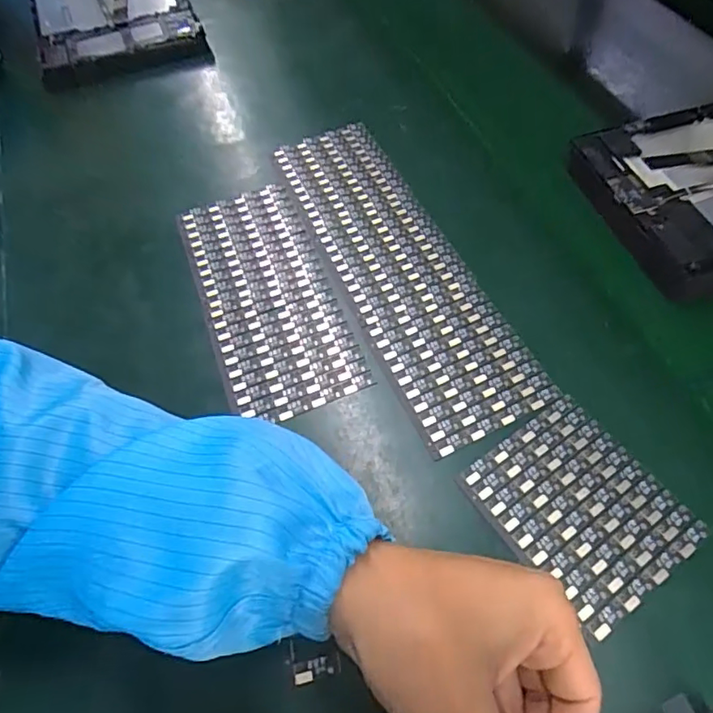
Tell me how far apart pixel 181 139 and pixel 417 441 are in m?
0.350

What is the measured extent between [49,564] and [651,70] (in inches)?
40.52

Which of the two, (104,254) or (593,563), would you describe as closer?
(593,563)

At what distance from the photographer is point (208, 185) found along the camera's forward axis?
440 millimetres

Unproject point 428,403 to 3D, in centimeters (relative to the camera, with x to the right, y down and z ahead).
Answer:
(4.3, 2.7, 31.0)

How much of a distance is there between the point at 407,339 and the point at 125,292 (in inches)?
7.62

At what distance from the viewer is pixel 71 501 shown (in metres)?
0.222

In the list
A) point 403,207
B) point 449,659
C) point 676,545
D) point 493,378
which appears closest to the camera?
point 449,659

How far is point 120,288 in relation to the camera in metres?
0.384

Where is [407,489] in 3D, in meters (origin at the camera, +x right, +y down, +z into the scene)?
(0.028, 0.071, 0.286)

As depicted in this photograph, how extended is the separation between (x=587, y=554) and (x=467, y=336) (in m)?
0.140

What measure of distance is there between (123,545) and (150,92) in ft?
1.514

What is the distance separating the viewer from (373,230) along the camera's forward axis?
0.386 meters

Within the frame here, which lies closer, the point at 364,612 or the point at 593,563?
the point at 364,612

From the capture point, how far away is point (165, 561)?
198 millimetres

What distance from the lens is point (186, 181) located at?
17.63 inches

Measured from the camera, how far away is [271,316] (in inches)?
14.05

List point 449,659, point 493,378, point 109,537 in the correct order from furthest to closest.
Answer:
point 493,378, point 109,537, point 449,659

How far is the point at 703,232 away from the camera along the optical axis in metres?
0.330

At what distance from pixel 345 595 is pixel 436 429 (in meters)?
0.128

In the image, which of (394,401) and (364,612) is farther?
(394,401)

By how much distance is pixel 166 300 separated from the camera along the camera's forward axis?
373 mm

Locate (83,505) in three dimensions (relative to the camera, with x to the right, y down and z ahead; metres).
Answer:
(-0.103, 0.057, 0.219)
